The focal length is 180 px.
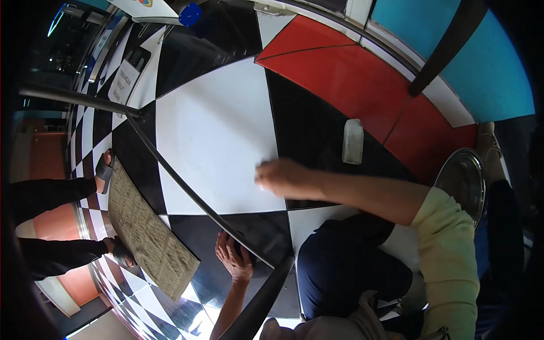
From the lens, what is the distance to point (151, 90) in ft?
1.551

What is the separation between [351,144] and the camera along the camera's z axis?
1.037ft

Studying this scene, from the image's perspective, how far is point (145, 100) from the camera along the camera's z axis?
48.4 centimetres

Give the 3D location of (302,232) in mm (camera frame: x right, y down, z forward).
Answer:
(67, 151, 398)

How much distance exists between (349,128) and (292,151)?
0.134m

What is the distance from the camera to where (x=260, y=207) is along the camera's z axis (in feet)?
1.348

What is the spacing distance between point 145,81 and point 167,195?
1.517 feet

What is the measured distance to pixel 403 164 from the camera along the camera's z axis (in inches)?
12.63

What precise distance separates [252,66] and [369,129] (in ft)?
1.069

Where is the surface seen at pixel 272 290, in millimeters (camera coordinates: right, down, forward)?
(-3, 199, 238)

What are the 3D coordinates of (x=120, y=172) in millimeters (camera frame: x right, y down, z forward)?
(-676, 12, 541)

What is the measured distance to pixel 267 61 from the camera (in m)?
0.383

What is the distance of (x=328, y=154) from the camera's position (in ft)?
1.172

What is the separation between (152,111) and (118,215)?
56.6 cm

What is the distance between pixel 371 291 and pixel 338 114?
1.303 feet

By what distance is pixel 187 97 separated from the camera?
0.437m

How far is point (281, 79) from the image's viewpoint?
1.247ft

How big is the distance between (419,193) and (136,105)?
2.867 ft
